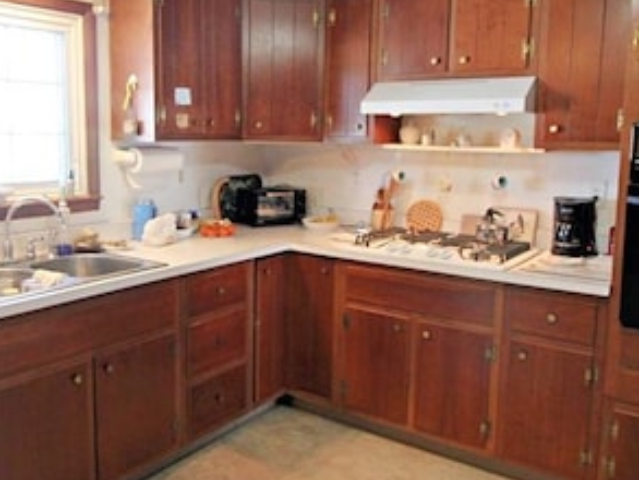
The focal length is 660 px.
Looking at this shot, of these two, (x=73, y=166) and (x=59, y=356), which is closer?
(x=59, y=356)

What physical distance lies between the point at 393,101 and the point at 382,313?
104cm

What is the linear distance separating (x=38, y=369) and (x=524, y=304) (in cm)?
195

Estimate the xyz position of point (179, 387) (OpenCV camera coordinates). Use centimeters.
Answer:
(-63, 65, 294)

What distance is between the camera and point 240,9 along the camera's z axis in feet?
11.6

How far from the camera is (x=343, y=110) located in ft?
11.8

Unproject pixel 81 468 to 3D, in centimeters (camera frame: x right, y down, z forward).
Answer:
(-92, 87, 251)

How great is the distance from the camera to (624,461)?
2762 millimetres

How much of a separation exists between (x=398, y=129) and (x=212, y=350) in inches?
62.3

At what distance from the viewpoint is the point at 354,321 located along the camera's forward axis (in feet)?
11.0

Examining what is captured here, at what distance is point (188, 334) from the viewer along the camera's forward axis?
2.95 m

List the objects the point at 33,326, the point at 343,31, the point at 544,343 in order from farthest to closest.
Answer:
1. the point at 343,31
2. the point at 544,343
3. the point at 33,326

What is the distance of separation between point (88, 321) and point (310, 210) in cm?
192

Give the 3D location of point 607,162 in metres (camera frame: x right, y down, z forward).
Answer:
(1.33, -0.37, 3.21)

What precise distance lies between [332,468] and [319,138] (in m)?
1.71

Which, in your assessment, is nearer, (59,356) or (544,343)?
(59,356)

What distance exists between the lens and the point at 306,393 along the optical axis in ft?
11.7

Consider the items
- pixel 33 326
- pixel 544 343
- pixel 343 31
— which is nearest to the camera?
pixel 33 326

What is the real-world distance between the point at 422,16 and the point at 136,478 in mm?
2528

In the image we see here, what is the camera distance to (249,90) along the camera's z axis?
3.62 metres

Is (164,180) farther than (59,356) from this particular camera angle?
Yes

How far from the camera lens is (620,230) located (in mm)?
2661

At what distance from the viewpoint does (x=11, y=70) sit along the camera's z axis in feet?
9.38
